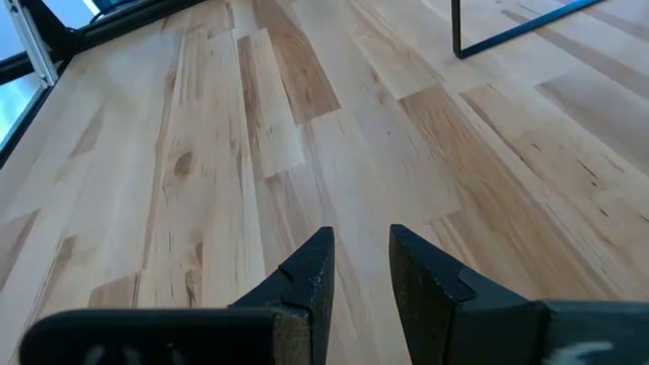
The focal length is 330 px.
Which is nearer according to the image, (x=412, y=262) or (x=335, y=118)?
(x=412, y=262)

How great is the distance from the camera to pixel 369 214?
0.704ft

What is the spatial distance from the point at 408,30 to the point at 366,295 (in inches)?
11.01

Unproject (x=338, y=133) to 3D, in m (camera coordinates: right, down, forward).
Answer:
(0.006, -0.041, 0.272)

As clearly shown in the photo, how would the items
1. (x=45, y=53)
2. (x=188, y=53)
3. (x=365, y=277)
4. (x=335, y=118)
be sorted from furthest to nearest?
(x=45, y=53) → (x=188, y=53) → (x=335, y=118) → (x=365, y=277)

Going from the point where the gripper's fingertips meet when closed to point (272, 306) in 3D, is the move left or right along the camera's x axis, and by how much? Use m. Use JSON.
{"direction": "left", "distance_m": 0.021}

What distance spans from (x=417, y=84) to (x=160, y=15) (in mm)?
552

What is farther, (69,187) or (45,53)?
(45,53)

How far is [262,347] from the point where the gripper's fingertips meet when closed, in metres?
0.08

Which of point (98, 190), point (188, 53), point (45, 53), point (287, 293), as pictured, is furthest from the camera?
point (45, 53)

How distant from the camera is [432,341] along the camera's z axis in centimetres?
7.1

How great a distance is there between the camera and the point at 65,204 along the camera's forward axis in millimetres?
314

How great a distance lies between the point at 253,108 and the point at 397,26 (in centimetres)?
17.8

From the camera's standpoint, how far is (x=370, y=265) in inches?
7.58

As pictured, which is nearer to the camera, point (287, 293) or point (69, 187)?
point (287, 293)

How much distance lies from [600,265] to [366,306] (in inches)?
4.63

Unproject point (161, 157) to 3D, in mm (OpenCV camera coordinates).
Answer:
(-166, -25, 321)

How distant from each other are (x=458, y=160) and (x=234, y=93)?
0.25m

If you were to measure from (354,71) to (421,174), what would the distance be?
14.8cm

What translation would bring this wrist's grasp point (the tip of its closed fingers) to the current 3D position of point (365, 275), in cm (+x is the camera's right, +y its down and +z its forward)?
(1.0, 3.4, 8.0)

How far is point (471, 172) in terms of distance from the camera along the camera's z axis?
0.697 feet

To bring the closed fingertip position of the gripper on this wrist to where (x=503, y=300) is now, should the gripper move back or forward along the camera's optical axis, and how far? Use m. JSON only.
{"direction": "back", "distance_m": 0.049}

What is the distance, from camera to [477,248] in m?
0.18

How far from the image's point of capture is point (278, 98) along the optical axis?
12.94 inches

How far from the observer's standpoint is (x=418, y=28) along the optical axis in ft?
1.11

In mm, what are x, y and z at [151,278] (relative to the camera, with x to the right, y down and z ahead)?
(-126, 67, 230)

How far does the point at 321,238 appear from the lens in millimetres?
92
